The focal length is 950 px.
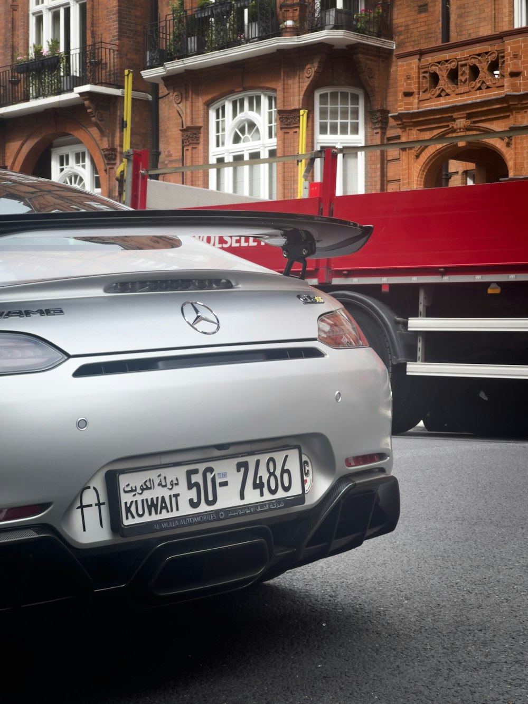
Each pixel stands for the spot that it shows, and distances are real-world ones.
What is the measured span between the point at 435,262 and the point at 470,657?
16.0 ft

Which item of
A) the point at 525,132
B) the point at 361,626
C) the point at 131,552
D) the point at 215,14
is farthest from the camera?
the point at 215,14

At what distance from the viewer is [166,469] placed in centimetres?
248

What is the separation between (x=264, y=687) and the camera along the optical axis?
2639 mm

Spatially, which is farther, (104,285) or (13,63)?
(13,63)

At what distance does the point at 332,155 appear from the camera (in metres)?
8.10

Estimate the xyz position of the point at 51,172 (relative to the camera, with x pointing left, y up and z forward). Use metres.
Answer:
(6.43, 5.43, 28.61)

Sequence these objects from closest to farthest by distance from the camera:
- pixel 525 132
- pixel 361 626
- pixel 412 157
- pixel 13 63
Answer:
pixel 361 626 < pixel 525 132 < pixel 412 157 < pixel 13 63

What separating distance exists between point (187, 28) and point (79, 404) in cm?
2225

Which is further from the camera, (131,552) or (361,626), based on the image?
(361,626)

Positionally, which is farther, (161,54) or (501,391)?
(161,54)

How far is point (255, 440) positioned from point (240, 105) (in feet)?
69.2

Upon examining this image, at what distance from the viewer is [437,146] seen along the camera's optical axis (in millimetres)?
18703

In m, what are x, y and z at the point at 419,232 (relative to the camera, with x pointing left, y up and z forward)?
(-1.23, 0.94, 7.45)

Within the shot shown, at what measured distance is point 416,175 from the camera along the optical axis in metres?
18.7

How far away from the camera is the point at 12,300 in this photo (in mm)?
2424

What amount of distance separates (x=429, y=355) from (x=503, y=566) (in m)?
3.89

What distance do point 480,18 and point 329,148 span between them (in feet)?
42.6

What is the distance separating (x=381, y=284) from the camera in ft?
25.5

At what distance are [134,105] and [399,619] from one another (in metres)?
23.3

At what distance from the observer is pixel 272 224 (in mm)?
3016

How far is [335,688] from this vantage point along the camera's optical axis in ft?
8.64

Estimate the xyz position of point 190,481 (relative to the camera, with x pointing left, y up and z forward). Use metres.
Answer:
(0.20, -0.34, 2.52)
